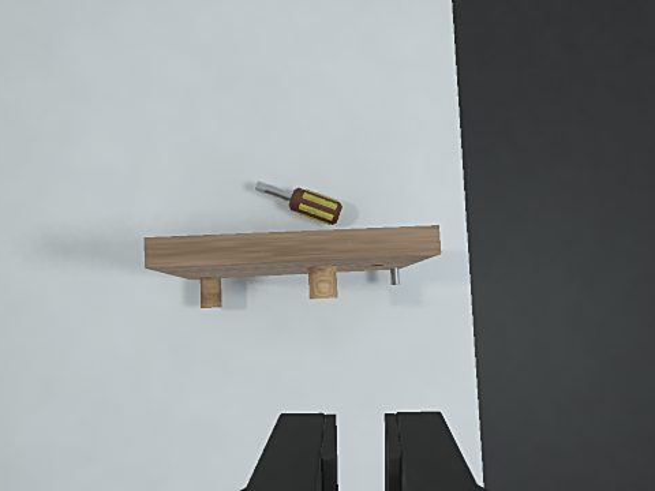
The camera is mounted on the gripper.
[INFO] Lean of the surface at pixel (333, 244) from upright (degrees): 90
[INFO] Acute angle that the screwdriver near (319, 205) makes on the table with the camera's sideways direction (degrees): 19
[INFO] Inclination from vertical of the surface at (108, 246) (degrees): 90
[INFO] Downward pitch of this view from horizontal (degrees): 83
